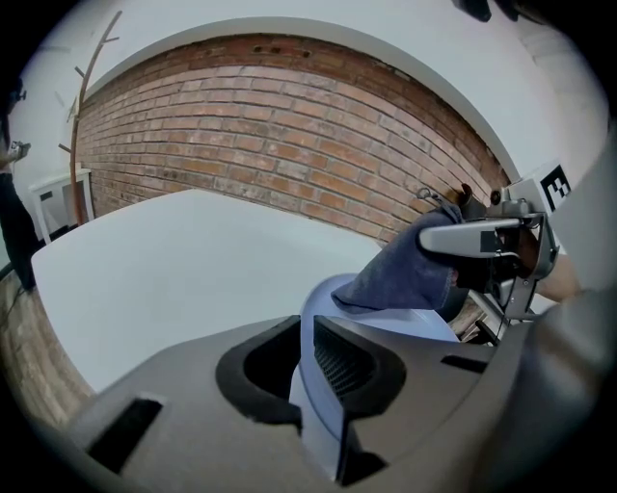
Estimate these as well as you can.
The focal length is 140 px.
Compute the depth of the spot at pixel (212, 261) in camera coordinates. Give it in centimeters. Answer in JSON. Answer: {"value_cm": 22}
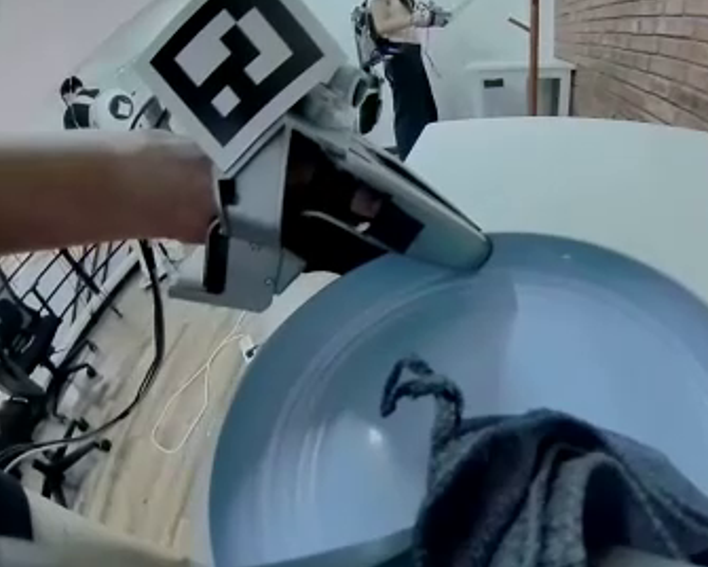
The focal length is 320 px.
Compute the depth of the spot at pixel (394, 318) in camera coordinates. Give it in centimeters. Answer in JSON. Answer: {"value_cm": 19}
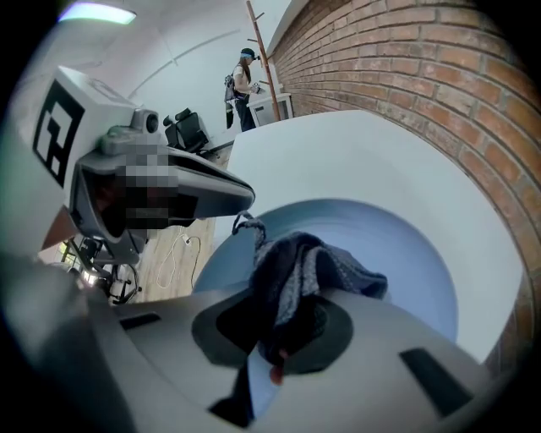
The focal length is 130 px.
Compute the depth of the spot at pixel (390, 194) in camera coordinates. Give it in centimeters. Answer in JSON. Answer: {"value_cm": 17}
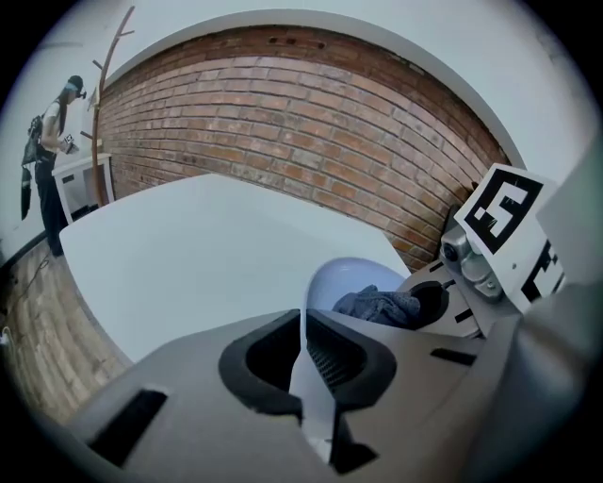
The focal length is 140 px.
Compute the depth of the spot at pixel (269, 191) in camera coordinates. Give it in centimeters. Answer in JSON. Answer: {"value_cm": 56}
